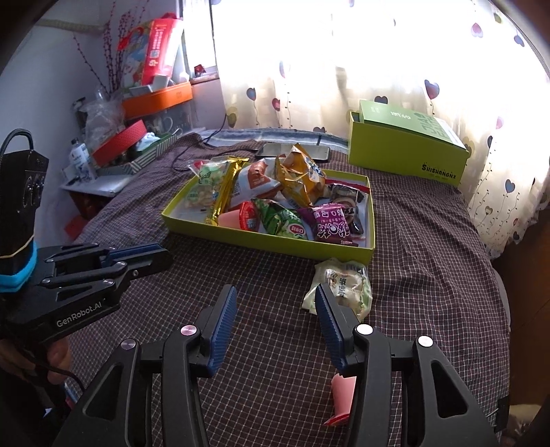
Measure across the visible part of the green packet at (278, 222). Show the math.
True size ≈ 3.7 cm
Edge pixels: (276, 235), (281, 205)
Size in the image = sqrt((281 - 276)^2 + (235 - 205)^2) = 30 px
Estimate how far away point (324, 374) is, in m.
0.149
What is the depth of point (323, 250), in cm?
22.2
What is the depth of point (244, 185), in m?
0.276
